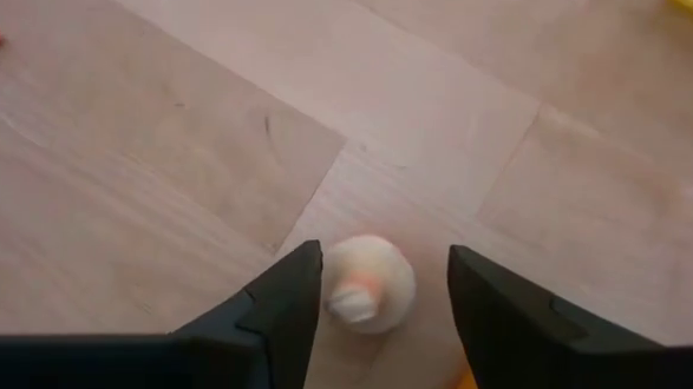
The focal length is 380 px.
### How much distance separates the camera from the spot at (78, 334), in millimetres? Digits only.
134

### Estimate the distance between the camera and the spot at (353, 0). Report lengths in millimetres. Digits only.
143

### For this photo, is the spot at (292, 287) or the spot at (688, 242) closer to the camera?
spot at (292, 287)

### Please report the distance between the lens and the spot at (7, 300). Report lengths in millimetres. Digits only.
139

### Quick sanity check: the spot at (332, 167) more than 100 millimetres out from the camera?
yes

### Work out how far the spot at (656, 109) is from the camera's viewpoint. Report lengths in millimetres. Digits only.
126

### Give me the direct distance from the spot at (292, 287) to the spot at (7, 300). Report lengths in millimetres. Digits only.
129

